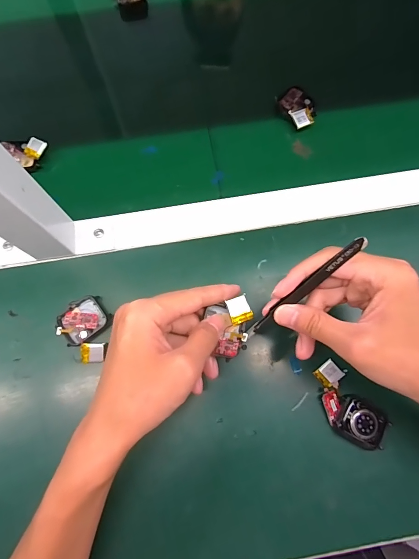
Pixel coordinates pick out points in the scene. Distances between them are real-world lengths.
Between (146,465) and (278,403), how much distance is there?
0.13m

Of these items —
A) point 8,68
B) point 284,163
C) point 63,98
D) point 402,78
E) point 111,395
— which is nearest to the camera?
point 111,395

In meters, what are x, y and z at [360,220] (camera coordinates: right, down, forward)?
(0.161, -0.063, 0.352)

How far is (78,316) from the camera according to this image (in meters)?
0.31

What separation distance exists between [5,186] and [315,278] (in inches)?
9.05

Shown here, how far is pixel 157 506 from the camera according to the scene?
0.29 meters

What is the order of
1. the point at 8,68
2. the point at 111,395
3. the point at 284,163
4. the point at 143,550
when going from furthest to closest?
1. the point at 8,68
2. the point at 284,163
3. the point at 143,550
4. the point at 111,395

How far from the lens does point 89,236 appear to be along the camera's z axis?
1.140ft

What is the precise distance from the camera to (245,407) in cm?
30.7

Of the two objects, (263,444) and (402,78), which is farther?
(402,78)

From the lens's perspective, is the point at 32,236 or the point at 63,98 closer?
the point at 32,236

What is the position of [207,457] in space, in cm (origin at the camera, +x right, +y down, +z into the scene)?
(-0.2, 16.2, 29.9)

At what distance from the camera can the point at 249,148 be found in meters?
0.39

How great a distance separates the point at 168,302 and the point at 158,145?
0.23 m

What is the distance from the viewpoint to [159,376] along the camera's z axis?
0.22m

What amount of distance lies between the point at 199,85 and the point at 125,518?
3.767ft

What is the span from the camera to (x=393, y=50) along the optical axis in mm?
1010

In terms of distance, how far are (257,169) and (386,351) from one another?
0.24m

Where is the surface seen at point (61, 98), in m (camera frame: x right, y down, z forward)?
(-0.347, -0.425, 0.773)

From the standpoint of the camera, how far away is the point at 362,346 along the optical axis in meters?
0.22

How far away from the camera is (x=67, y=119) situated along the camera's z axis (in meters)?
0.81

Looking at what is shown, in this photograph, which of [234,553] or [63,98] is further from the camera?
[63,98]

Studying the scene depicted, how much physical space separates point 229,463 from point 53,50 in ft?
2.75
